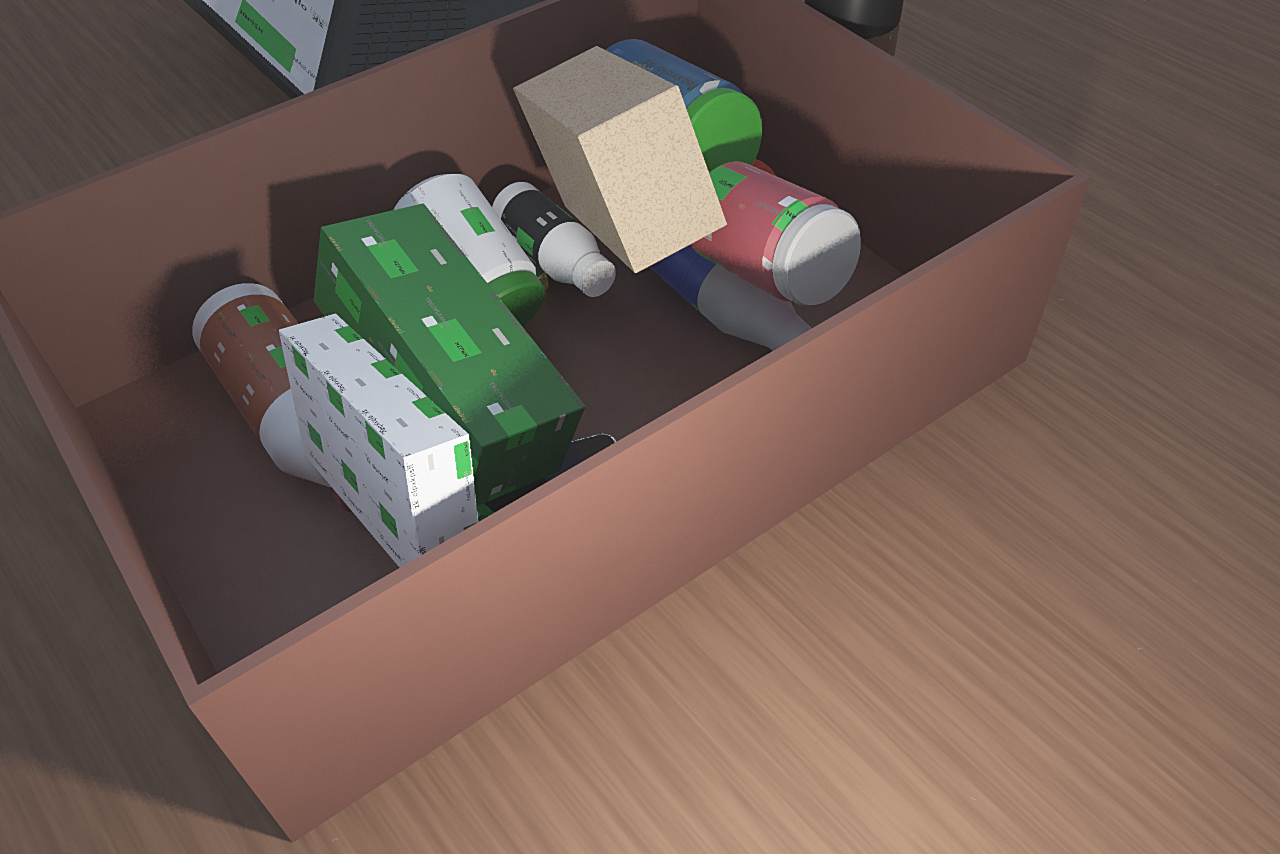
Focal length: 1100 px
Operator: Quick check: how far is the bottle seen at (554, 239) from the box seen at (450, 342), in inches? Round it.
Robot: 7
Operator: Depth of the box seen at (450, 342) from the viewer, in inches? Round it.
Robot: 27
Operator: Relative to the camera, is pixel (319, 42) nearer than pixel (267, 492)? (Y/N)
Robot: N.
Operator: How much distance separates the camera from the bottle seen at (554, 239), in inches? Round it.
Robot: 32
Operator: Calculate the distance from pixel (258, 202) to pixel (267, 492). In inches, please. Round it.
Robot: 8
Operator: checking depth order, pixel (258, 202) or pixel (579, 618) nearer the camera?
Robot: pixel (579, 618)
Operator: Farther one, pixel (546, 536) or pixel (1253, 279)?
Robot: pixel (1253, 279)
